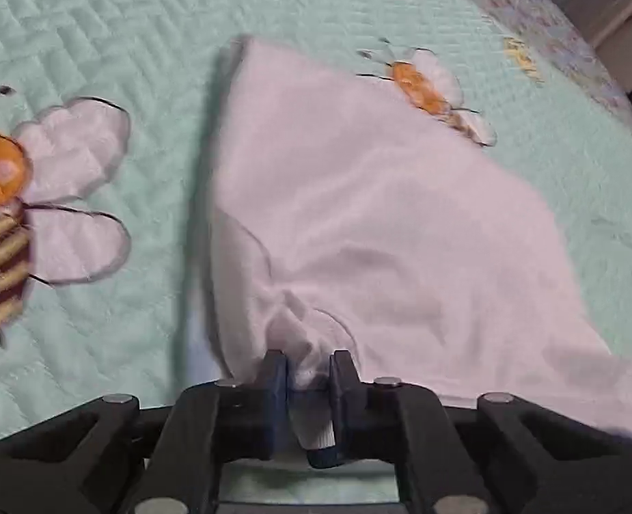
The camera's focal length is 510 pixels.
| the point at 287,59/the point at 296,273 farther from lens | the point at 287,59 |
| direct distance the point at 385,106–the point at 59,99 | 183 mm |
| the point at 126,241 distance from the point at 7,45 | 124 mm |
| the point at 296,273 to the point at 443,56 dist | 386 mm |
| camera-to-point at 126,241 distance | 192 mm |
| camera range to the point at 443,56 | 488 mm |
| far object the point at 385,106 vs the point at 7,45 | the point at 385,106 |
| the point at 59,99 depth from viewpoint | 204 mm |
